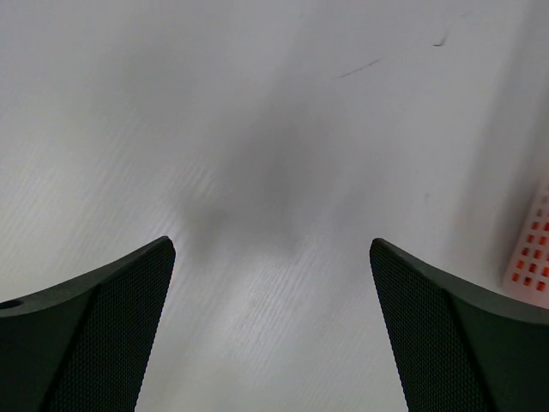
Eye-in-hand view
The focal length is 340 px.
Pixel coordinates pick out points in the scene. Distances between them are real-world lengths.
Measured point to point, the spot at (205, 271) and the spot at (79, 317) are 16.3 centimetres apart.
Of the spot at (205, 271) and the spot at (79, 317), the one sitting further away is the spot at (205, 271).
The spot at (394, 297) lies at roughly 12.5 centimetres from the camera.
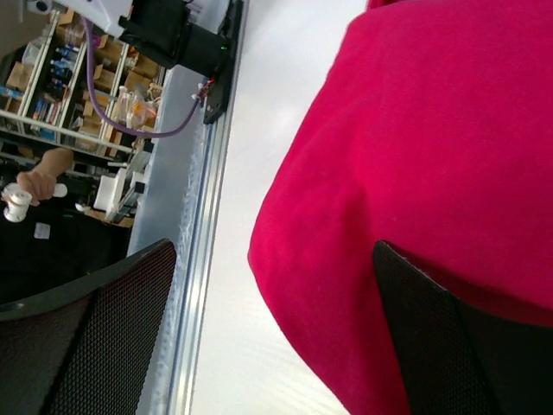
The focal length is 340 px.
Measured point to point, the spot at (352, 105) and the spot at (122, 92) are 357.4 centimetres apart.
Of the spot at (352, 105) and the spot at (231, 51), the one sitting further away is the spot at (231, 51).
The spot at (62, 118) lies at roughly 338.6 centimetres from the camera.
